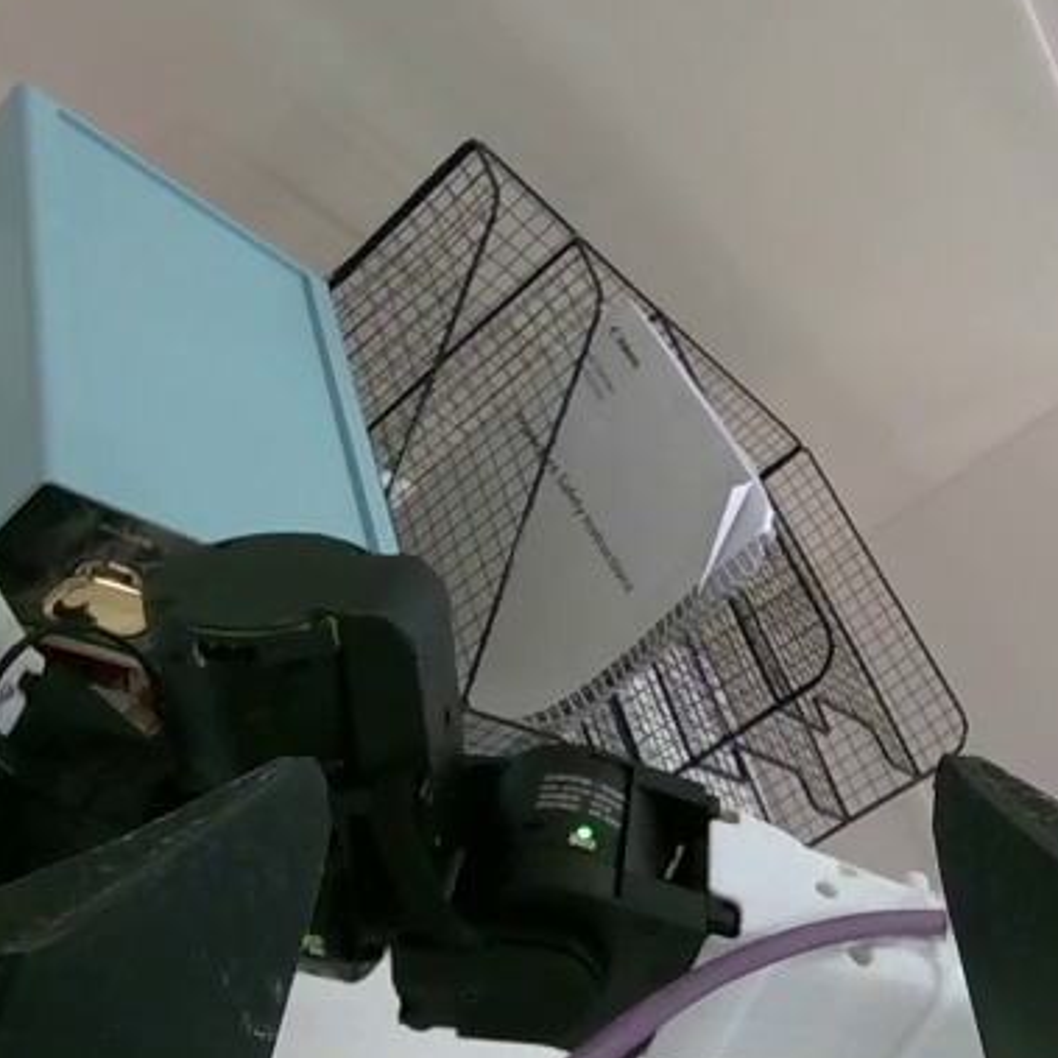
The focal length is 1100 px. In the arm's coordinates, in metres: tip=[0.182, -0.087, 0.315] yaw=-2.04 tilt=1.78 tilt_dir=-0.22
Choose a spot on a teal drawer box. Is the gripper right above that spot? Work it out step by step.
Teal drawer box: at (138, 364)
Spot straight below the gripper: left of the picture
Error right in the picture ~ -0.099 m (measured in the arm's xy plane; from this camera angle, the point appears right of the landing spot)
Error up in the picture ~ 0.286 m
Picture right, in the arm's axes = (cos(yaw), sin(yaw)) = (cos(-2.04), sin(-2.04)) = (-0.452, -0.892)
Picture up, in the arm's axes = (-sin(yaw), cos(yaw)) = (0.892, -0.452)
Move = error right * picture right + error up * picture up = -0.099 * (-0.452, -0.892) + 0.286 * (0.892, -0.452) = (0.300, -0.041) m
New position = tip + move = (0.182, -0.087) + (0.300, -0.041) = (0.482, -0.128) m
Length of the move = sqrt(0.300**2 + (-0.041)**2) = 0.303 m
Lined up (within 0.02 m)? 0.303 >= 0.02, so no
